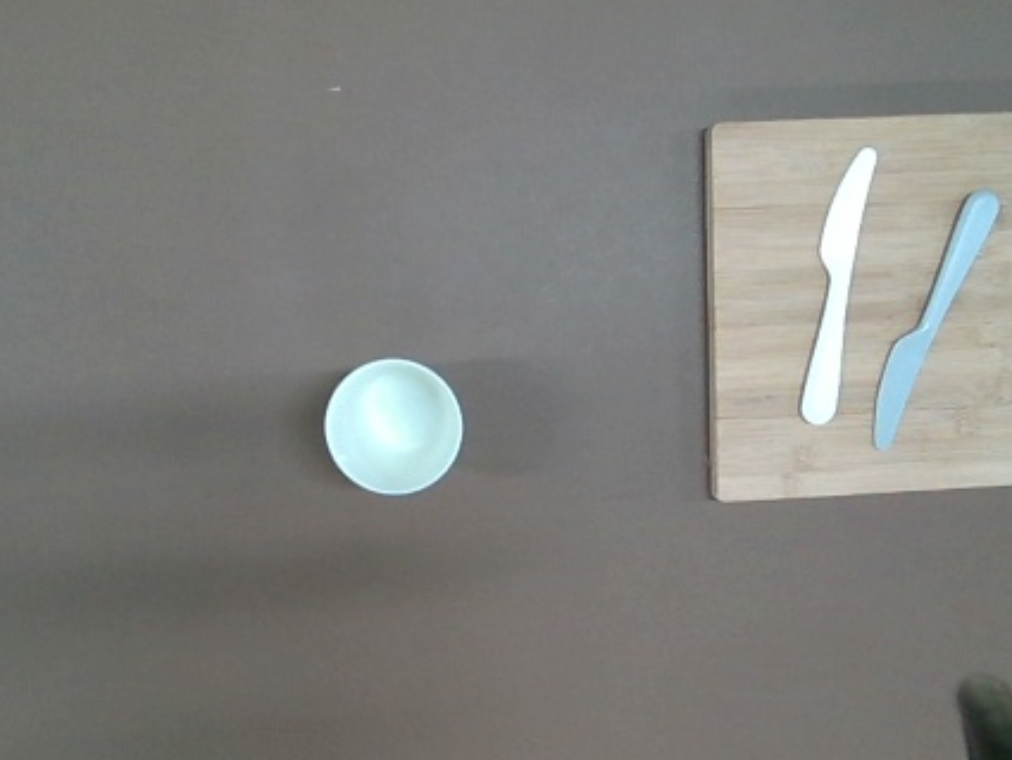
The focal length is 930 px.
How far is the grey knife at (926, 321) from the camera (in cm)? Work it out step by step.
True size ≈ 16.7 cm
Opposite edges: (874, 434), (987, 192)
Size in pixels = sqrt((987 - 874)^2 + (434 - 192)^2) = 267 px
Depth = focal length * true size / size in pixels = 930 * 16.7 / 267 = 58.2 cm
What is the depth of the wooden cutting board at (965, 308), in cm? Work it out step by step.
True size ≈ 23.8 cm
Opposite edges: (960, 114), (970, 485)
Size in pixels = sqrt((970 - 960)^2 + (485 - 114)^2) = 371 px
Depth = focal length * true size / size in pixels = 930 * 23.8 / 371 = 59.7 cm
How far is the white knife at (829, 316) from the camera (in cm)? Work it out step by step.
True size ≈ 16.9 cm
Opposite edges: (813, 423), (855, 154)
Size in pixels = sqrt((855 - 813)^2 + (423 - 154)^2) = 272 px
Depth = focal length * true size / size in pixels = 930 * 16.9 / 272 = 57.8 cm
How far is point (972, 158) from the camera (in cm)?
57.5
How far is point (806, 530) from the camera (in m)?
0.620
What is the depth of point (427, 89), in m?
0.563
